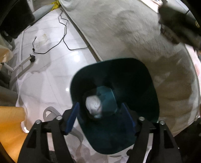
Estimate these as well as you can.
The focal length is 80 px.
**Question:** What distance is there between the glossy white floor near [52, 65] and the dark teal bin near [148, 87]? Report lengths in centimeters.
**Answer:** 51.2 centimeters

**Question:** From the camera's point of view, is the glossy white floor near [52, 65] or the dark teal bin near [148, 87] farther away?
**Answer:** The glossy white floor

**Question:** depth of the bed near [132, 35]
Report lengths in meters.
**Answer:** 0.166 meters

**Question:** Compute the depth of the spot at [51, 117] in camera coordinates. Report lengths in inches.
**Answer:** 12.7 inches

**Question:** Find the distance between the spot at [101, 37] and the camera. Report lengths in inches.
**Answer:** 11.1 inches

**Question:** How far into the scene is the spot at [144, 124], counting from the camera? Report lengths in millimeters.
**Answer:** 62 millimeters

